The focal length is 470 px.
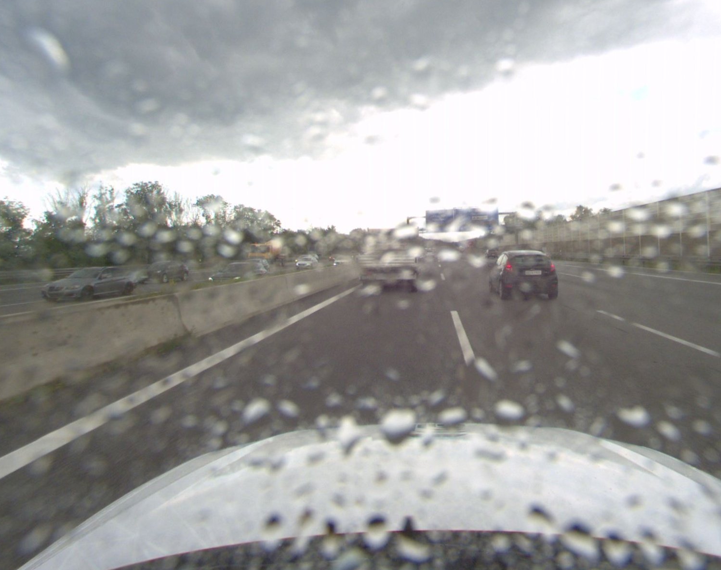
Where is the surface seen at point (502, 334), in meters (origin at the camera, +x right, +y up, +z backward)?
(2.58, -0.87, -8.19)

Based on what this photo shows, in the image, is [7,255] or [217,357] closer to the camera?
[217,357]

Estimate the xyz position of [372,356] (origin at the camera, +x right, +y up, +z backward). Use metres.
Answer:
(0.23, -1.01, -6.97)

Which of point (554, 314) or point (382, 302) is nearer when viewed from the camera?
point (554, 314)

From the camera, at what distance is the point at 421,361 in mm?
6412

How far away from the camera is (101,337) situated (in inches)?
273

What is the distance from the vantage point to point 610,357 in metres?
6.14

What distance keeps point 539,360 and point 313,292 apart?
37.8 feet

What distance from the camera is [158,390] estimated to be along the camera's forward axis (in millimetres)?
5697

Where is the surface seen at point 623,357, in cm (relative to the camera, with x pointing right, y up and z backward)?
(361, -99, -607)

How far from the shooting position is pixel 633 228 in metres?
45.6

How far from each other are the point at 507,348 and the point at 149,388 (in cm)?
474

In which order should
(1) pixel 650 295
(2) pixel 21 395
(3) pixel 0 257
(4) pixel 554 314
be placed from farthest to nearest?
(3) pixel 0 257 → (1) pixel 650 295 → (4) pixel 554 314 → (2) pixel 21 395

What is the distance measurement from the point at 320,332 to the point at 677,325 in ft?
22.5

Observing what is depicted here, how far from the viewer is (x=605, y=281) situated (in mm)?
19639

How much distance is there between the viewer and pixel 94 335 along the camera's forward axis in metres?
6.81

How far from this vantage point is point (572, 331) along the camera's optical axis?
8.23 metres

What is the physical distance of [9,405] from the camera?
532 centimetres

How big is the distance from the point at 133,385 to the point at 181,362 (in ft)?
3.82

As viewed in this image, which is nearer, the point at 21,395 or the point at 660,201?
the point at 21,395

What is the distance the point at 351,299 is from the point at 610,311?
755 cm

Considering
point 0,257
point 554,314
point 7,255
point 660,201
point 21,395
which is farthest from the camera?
point 7,255

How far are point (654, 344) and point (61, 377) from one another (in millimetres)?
8114
